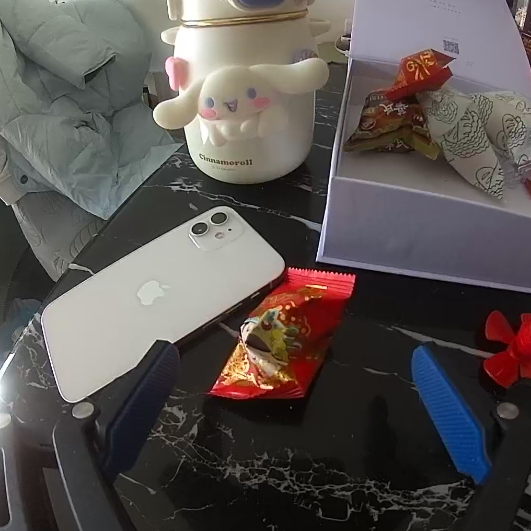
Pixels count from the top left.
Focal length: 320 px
**If someone meant to list the white phone and the red snack packet at pixel (276, 359) from right to left but mistakenly went left to right, which would they name first, the white phone or the red snack packet at pixel (276, 359)?**
the white phone

**If the picture were reflected across its vertical centre line, is the white phone then to the left or right of the red snack packet at pixel (276, 359)?**
right

